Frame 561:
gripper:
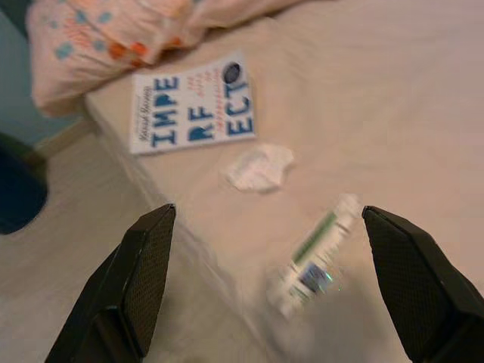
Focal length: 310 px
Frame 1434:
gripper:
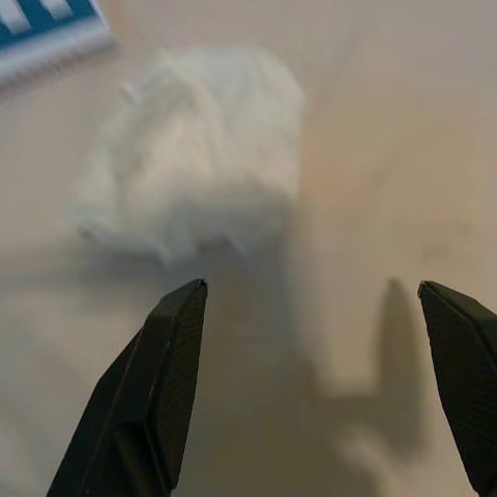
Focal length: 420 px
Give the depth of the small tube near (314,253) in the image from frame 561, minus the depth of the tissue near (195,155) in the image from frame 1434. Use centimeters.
17.7 cm
